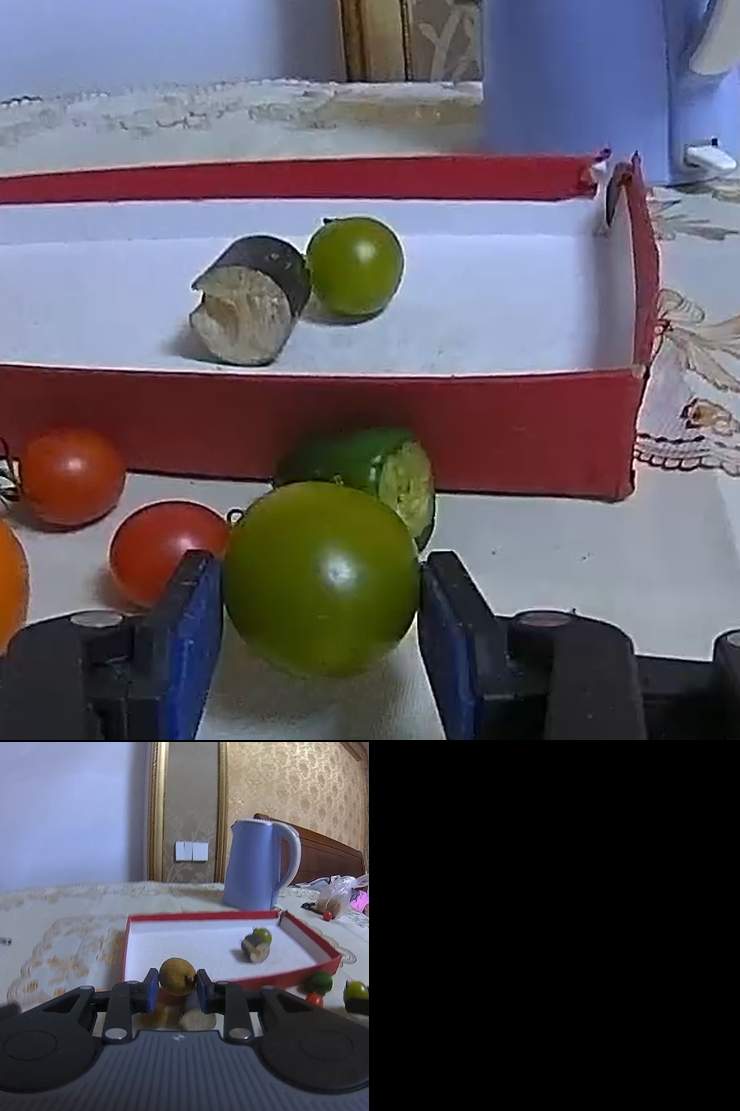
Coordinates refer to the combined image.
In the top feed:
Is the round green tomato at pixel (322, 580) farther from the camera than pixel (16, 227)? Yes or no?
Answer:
no
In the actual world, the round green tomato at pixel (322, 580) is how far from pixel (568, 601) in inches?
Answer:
3.4 inches
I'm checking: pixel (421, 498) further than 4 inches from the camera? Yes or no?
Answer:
yes
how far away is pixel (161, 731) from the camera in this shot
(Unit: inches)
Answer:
3.7 inches
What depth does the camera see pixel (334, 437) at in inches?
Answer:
8.8 inches
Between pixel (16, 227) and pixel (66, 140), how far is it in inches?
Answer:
8.7 inches
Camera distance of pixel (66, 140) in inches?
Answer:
25.1 inches
